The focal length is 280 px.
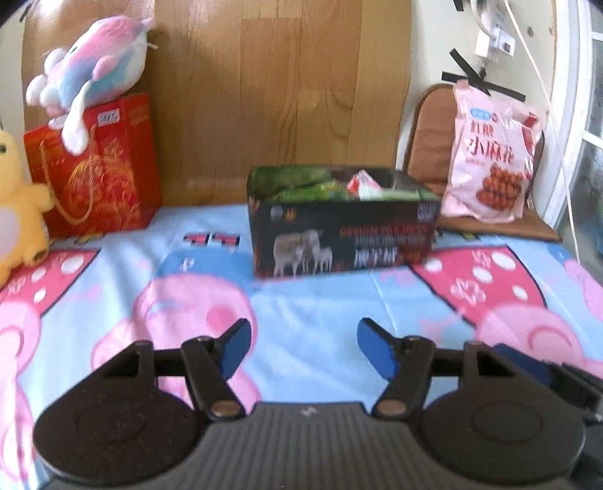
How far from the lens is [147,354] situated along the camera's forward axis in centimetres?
7.8

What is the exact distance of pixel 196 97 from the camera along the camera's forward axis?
13.86 inches

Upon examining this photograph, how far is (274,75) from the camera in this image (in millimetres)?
347

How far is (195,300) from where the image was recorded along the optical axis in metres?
0.24

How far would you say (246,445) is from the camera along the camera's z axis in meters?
0.05

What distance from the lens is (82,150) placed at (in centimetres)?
23.6

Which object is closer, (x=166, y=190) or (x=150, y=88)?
(x=150, y=88)

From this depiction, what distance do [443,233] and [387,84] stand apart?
245mm

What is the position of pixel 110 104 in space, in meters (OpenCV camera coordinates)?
(-0.246, -0.192, 0.244)

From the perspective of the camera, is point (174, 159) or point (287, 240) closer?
point (287, 240)

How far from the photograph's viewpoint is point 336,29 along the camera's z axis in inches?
12.03

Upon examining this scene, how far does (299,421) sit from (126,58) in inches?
15.82

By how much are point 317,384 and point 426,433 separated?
14.7 cm

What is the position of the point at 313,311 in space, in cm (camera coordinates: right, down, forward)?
(0.4, 4.6, 24.3)

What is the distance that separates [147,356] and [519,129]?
560 millimetres

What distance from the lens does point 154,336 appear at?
20.6 centimetres

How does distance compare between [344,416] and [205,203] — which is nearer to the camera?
[344,416]
